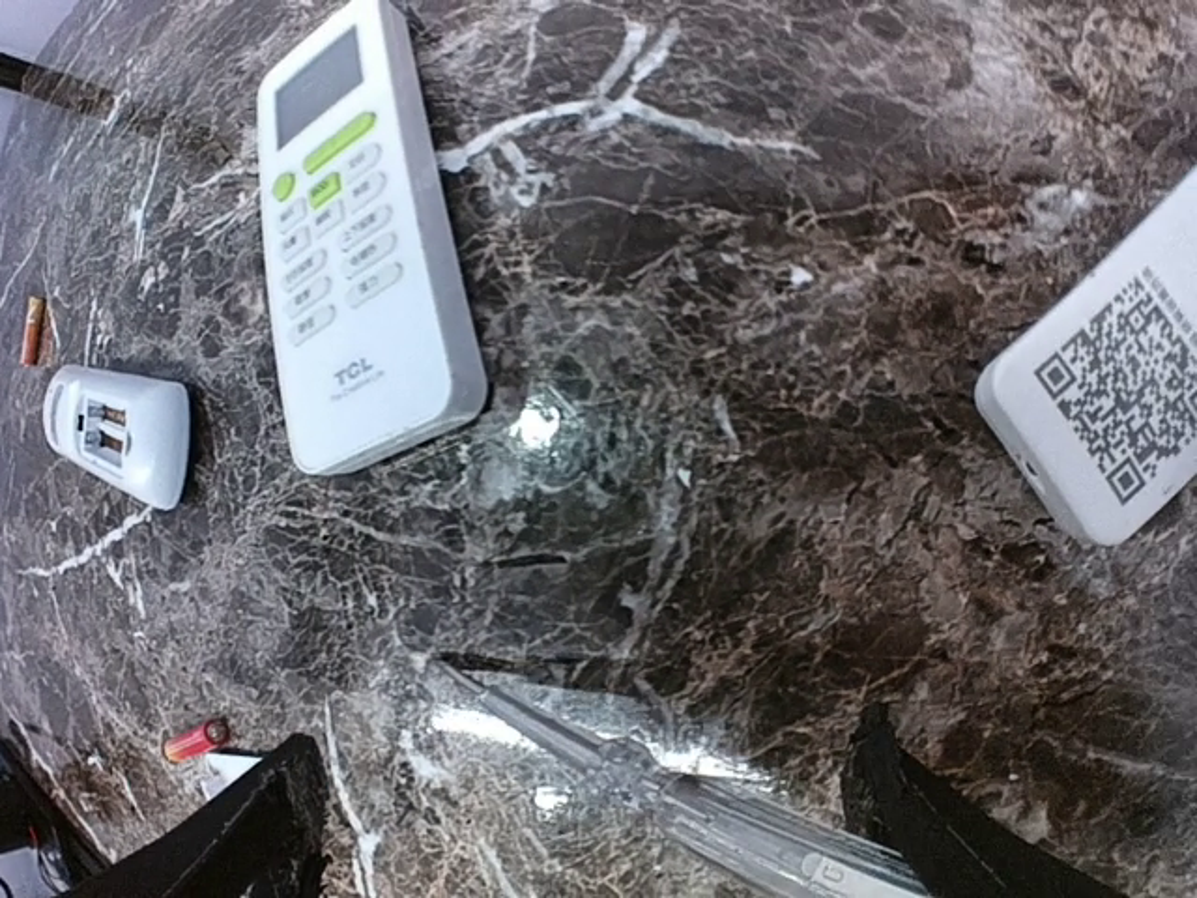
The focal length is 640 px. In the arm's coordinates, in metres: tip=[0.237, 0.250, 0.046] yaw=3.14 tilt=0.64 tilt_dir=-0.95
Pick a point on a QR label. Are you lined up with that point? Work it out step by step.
QR label: at (1123, 384)
Spot straight below the gripper: (651, 708)
Gap right in the image ~ 0.085 m
Gap up in the image ~ 0.059 m
Image right, in the arm's axes = (cos(yaw), sin(yaw)) = (cos(3.14), sin(3.14)) = (-1.000, 0.002)
Image up, in the arm's axes = (-sin(yaw), cos(yaw)) = (-0.002, -1.000)
Move = gap right * image right + gap up * image up = 0.085 * (-1.000, 0.002) + 0.059 * (-0.002, -1.000) = (-0.085, -0.059) m
Goal = tip + move = (0.237, 0.250) + (-0.085, -0.059) = (0.152, 0.191) m
Distance to move = sqrt((-0.085)**2 + (-0.059)**2) = 0.103 m
Lined up (within 0.02 m)? 0.103 >= 0.02, so no
